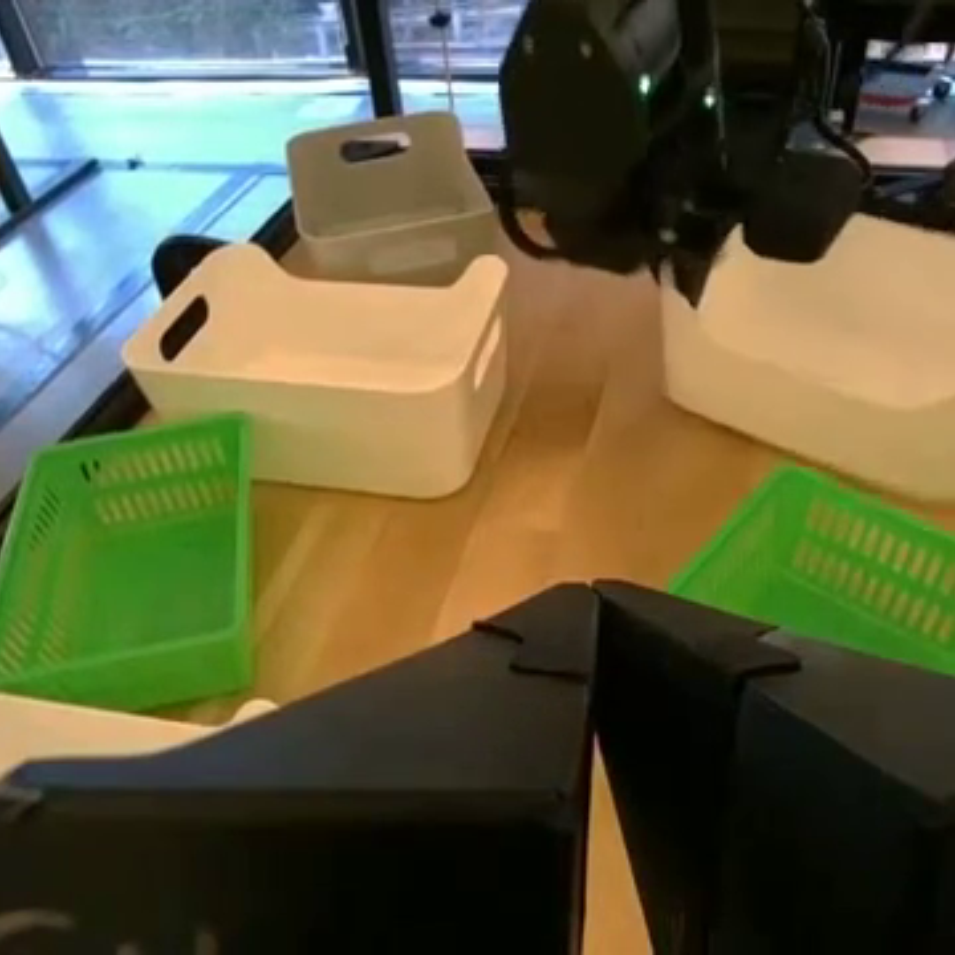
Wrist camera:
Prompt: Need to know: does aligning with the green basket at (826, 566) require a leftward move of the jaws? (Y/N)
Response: N

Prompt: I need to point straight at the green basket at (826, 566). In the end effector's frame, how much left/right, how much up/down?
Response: 5.7 inches right / 4.9 inches down

